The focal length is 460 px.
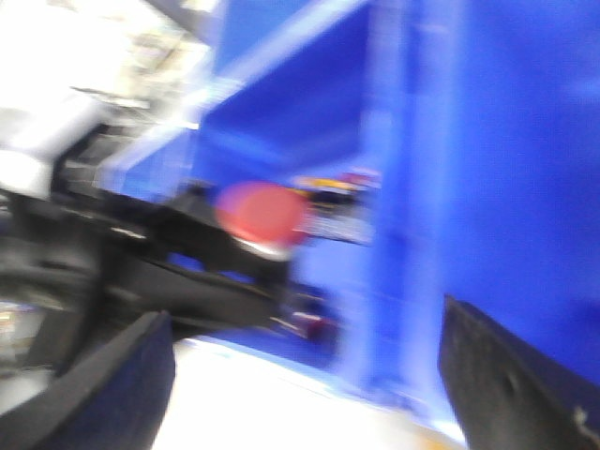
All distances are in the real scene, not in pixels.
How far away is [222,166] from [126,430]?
0.627 m

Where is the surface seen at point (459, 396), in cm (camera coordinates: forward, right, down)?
(10.7, 3.6, 4.2)

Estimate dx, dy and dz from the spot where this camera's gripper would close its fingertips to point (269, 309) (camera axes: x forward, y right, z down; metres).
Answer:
(0.121, -0.018, 0.017)

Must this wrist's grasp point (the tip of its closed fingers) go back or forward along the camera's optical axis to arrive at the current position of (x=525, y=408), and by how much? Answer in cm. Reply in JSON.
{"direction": "back", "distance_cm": 3.9}

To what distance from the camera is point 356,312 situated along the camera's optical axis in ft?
0.931

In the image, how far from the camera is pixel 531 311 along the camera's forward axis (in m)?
0.270

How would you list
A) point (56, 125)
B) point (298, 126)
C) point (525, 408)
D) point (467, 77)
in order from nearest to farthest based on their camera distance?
1. point (525, 408)
2. point (56, 125)
3. point (467, 77)
4. point (298, 126)

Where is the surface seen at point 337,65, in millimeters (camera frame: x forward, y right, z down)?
(460, 33, -150)

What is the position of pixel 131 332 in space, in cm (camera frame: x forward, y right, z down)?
(10.1, -3.7, 2.5)

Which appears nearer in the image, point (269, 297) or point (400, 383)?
point (269, 297)

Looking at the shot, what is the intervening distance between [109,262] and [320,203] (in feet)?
1.236

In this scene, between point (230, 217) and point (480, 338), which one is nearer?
point (480, 338)

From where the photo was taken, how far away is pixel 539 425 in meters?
0.073

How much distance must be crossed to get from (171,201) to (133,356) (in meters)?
0.175

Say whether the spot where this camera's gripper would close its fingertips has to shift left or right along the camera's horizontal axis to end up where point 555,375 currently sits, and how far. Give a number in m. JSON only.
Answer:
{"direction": "right", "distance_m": 0.043}

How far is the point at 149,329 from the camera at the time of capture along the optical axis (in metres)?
0.102

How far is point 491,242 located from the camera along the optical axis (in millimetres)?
263

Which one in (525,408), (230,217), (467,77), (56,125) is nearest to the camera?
(525,408)

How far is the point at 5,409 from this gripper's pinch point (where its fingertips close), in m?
0.134

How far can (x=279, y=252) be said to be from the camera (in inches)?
8.56

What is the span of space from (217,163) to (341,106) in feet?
0.787

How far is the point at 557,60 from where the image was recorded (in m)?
0.339

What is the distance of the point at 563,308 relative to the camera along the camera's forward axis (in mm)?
289

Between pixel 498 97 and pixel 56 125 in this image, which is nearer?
pixel 56 125

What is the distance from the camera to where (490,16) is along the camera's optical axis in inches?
11.64

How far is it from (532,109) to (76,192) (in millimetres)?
286

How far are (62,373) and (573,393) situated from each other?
220mm
